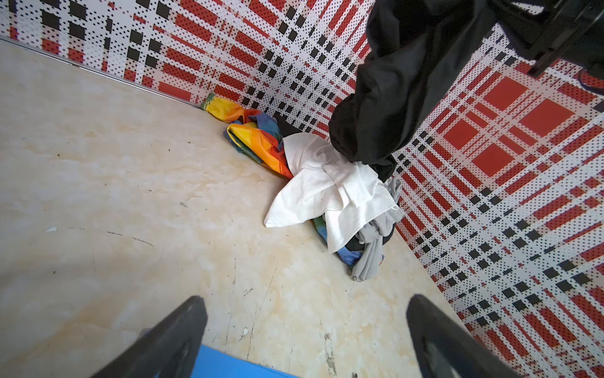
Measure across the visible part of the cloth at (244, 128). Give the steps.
Actual span ~ 23.0 cm
Edges: (202, 103), (284, 151)
Apparent span = sqrt((284 - 202)**2 + (151 - 103)**2) = 95 px
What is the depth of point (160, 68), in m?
0.476
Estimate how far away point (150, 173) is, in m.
0.318
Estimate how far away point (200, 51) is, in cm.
48.4
